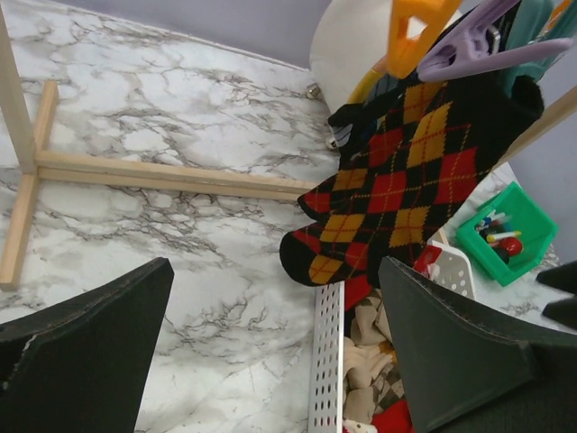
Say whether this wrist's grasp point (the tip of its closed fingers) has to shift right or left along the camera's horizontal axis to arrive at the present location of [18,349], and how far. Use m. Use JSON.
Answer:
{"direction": "left", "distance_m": 0.044}

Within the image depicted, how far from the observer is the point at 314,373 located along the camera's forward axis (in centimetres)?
40.5

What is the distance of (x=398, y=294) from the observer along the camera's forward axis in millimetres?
124

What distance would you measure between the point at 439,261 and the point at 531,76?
13.77 inches

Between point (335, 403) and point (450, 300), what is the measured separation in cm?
29.0

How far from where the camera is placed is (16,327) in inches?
2.99

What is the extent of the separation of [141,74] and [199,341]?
0.414m

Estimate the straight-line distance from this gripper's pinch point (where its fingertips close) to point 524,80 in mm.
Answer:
182

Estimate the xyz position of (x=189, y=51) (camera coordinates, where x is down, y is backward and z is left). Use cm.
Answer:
(-29.6, -61.4, 17.8)

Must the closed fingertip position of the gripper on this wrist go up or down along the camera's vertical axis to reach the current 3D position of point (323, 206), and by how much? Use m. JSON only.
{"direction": "up", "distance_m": 0.035}

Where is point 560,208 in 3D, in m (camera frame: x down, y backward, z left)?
(-0.028, -0.798, -0.614)

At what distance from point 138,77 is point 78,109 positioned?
0.112 meters

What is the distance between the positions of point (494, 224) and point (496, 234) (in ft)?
0.102

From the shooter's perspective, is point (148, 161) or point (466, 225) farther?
point (466, 225)

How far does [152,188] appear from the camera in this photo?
0.453m

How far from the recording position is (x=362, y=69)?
521 mm

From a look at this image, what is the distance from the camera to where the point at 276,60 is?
2.303 feet

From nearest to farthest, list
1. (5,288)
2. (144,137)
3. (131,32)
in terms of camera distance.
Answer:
(5,288) < (144,137) < (131,32)

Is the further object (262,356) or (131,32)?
(131,32)

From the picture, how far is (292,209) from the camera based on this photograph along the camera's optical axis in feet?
1.734

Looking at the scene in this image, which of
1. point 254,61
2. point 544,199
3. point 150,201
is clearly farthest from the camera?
point 544,199

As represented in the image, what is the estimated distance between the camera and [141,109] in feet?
1.677

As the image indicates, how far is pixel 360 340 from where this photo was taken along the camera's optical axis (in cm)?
40.7

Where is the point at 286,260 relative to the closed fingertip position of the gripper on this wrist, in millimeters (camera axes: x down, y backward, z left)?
(28, -273, 0)

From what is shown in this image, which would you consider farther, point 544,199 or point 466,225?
point 544,199

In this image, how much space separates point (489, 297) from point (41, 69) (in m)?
0.775

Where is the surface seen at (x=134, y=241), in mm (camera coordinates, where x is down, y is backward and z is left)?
(24, -413, 184)
